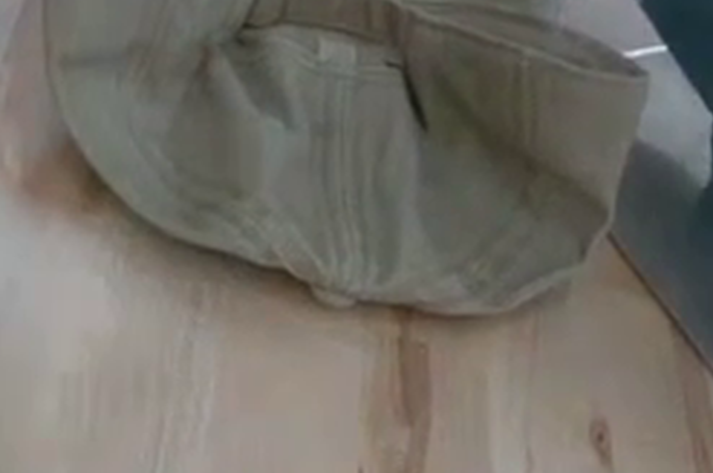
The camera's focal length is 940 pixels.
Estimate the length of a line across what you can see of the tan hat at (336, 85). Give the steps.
Real span ≈ 17.9 cm
Endpoints: (49, 57), (638, 116)
Span in the image = √((638 − 49)² + (116 − 57)²) = 592 px
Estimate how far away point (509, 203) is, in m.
0.320
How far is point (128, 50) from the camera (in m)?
0.291
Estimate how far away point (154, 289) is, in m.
0.284
